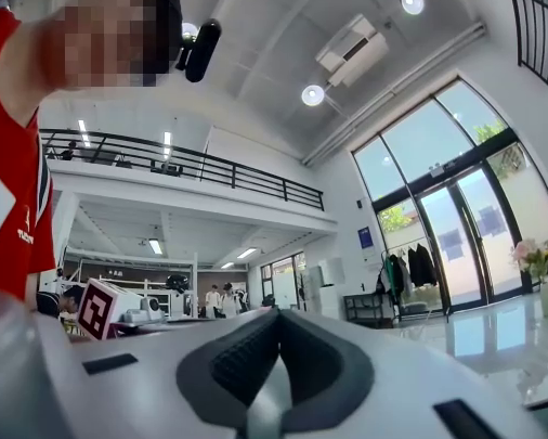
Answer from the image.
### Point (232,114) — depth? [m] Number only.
4.04

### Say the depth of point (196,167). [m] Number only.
3.14

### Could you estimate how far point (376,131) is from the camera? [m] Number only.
3.55

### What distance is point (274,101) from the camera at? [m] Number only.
4.05

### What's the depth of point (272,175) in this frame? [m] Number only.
3.85

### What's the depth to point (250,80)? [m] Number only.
3.51

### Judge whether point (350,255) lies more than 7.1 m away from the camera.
No

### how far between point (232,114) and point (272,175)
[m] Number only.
2.15

